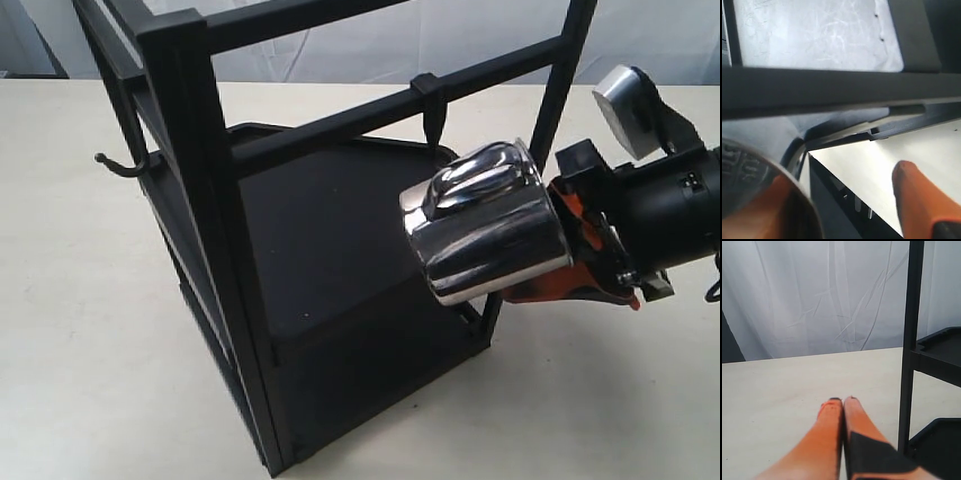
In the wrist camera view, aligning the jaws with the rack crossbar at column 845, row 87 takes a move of 0.003 m left and 0.052 m up.
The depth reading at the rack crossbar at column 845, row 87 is 0.076 m.
